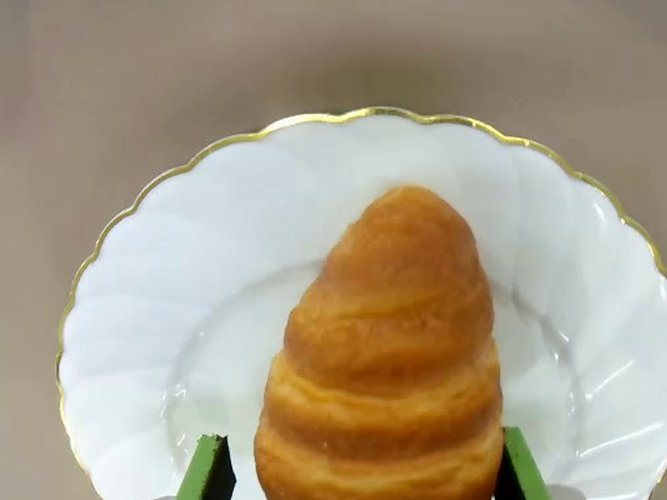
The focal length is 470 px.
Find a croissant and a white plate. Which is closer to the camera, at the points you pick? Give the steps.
Croissant: pixel (381, 390), depth ≈ 10.3 cm
White plate: pixel (154, 318), depth ≈ 13.2 cm
Comparison: 10.3 < 13.2
Answer: croissant
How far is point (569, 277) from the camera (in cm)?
11.6
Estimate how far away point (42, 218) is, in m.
0.133
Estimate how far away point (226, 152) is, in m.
0.107
